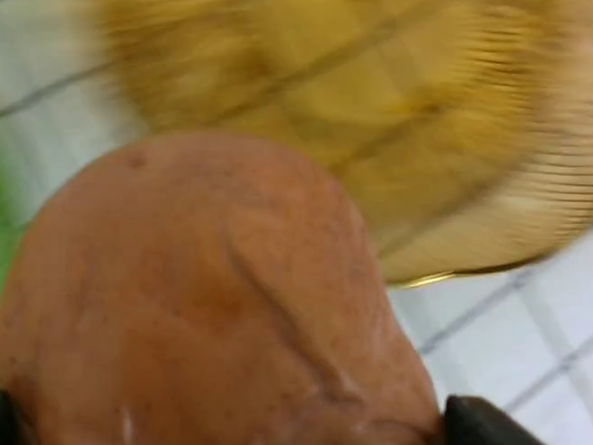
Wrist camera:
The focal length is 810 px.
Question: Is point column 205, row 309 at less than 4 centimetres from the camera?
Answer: no

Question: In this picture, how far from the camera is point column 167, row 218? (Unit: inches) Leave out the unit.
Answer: 4.0

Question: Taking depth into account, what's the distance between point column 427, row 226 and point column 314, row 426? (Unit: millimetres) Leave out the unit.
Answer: 236

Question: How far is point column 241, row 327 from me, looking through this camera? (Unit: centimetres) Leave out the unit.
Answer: 9.7

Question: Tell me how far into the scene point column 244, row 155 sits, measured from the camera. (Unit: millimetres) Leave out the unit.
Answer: 111

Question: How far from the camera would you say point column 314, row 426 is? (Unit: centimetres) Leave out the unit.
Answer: 9.6

